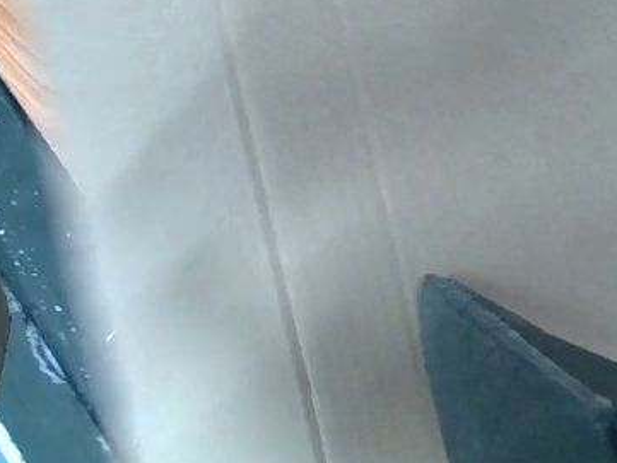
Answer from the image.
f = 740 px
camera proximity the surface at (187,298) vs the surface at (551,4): the surface at (551,4)
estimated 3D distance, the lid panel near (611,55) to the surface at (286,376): 3.8 inches
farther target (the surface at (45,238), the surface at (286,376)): the surface at (45,238)
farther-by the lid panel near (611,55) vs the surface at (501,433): 1.5 inches
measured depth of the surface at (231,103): 6.6 inches
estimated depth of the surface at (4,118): 13.1 inches
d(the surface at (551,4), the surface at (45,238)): 10.0 inches
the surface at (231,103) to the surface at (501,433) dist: 3.7 inches
